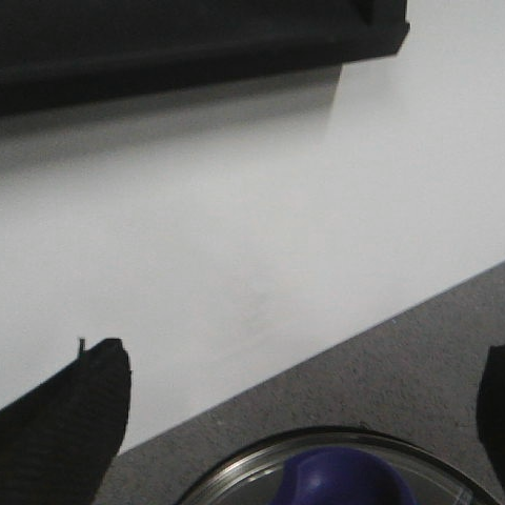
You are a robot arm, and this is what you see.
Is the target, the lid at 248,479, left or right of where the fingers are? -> left
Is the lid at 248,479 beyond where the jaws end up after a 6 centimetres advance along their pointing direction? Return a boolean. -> true
